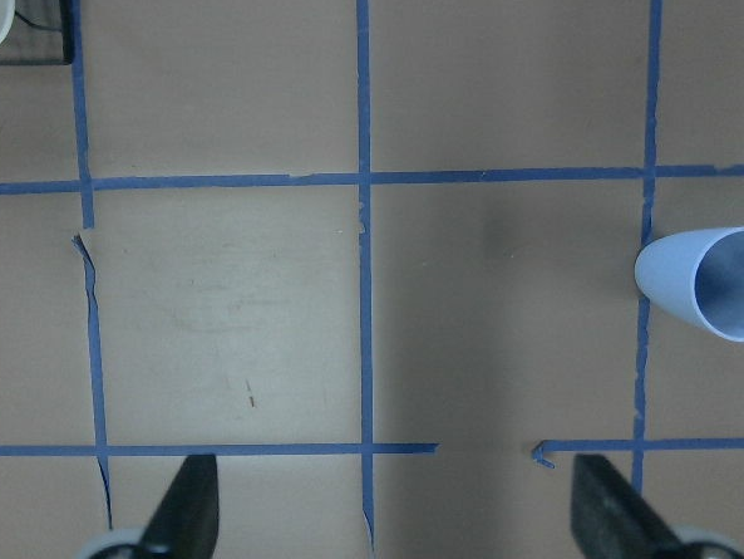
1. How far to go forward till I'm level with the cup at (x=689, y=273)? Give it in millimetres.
about 241 millimetres
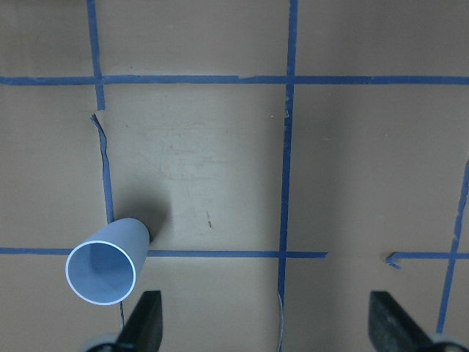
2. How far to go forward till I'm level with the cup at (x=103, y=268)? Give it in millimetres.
about 266 millimetres
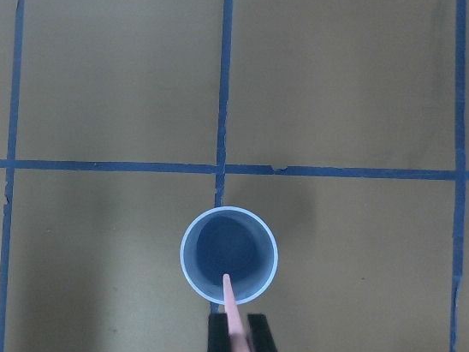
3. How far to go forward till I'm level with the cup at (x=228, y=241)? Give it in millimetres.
about 261 millimetres
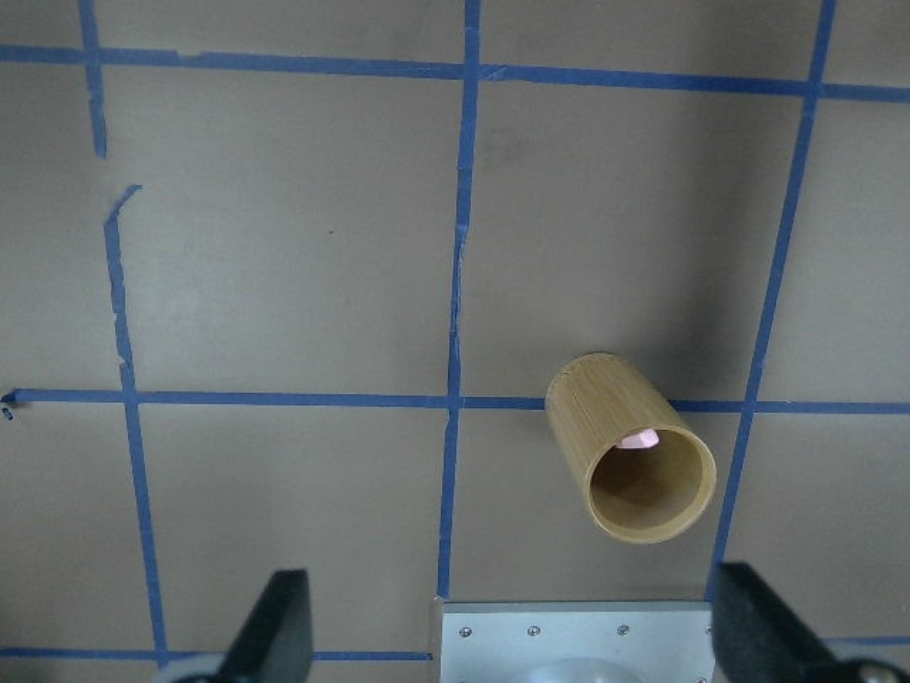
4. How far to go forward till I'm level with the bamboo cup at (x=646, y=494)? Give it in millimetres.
about 280 millimetres
